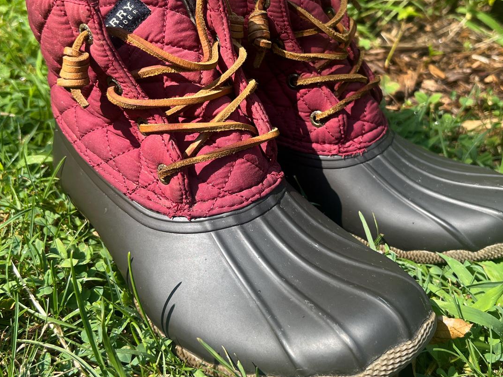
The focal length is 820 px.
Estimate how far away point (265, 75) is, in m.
0.452
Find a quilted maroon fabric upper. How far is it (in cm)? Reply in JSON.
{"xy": [118, 59], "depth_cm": 37.3}
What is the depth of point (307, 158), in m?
0.465
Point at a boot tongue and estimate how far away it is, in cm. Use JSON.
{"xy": [150, 14], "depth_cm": 38.1}
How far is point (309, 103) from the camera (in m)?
0.453
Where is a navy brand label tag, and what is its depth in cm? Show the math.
Position in the image: (127, 12)
Opposite edges: (106, 26), (143, 2)
Size in pixels = √((143 - 106)² + (26 - 2)²) = 44 px
True size ≈ 2.0 cm
Distance from the camera = focal length × true size / size in pixels = 820 × 2.0 / 44 = 37.3 cm
